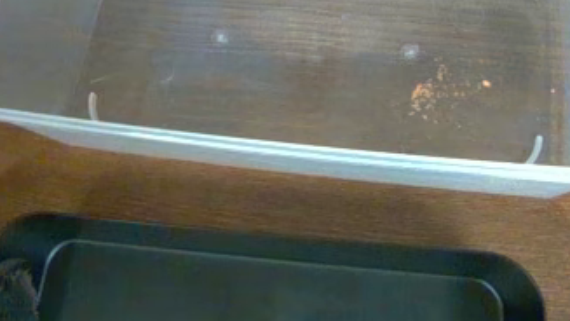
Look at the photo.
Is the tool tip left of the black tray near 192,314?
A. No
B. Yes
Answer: A.
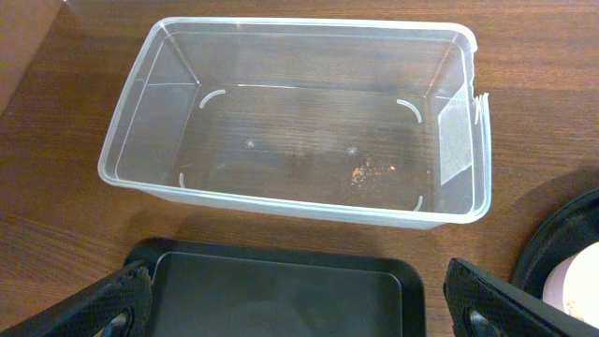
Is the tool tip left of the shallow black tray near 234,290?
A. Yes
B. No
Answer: B.
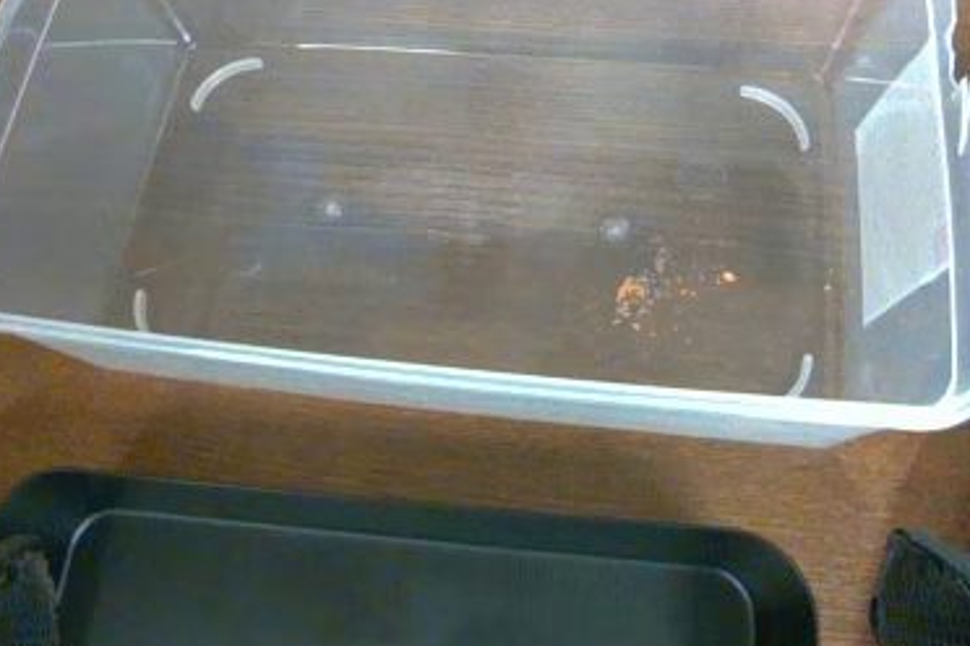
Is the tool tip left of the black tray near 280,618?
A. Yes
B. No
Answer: B.
